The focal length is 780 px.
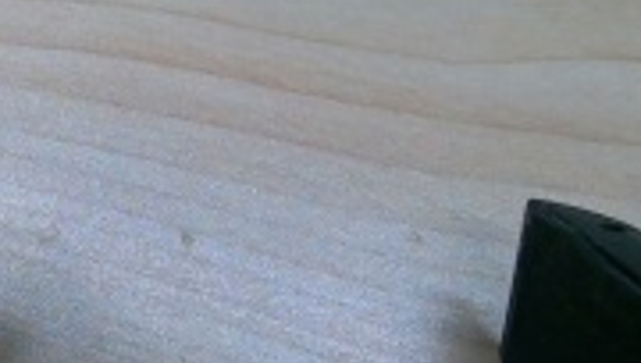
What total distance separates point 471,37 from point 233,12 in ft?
0.133

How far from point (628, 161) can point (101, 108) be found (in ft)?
0.269

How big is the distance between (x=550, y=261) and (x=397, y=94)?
0.161 feet

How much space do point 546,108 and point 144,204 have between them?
66 mm

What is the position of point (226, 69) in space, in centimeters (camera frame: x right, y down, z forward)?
(-1.6, -1.8, 12.7)

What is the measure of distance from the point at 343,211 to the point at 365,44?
33mm

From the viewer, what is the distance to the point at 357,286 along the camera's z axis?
0.110 metres

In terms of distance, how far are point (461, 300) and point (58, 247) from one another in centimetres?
5.7

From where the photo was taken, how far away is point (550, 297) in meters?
0.088

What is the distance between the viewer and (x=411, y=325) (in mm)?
109

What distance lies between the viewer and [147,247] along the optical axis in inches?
4.26

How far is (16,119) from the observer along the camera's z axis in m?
0.116

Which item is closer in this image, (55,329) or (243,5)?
(55,329)

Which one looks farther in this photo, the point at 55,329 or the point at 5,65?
the point at 5,65

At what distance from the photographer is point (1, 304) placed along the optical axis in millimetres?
100

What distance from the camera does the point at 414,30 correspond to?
0.451 feet

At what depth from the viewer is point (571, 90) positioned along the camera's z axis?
13.5 cm

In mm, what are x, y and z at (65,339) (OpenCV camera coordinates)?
(-34, 21, 99)

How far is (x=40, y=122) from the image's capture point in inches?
4.58

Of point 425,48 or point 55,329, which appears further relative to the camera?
point 425,48

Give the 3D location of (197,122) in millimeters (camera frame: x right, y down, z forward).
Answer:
(-19, -9, 121)
